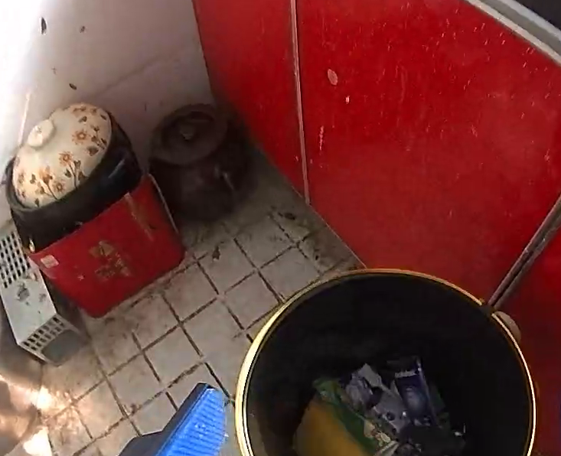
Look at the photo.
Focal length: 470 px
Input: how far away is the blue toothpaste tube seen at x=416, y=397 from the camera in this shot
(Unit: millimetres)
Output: 514 mm
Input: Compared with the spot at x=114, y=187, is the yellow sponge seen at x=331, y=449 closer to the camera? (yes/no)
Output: yes
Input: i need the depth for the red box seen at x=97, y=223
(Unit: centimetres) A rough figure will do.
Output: 78 cm
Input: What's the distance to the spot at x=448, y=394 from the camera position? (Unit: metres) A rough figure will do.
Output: 0.50 m
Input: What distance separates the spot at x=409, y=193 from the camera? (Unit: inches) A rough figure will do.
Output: 21 in
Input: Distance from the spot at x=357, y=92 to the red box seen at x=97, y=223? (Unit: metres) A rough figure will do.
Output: 0.50 m
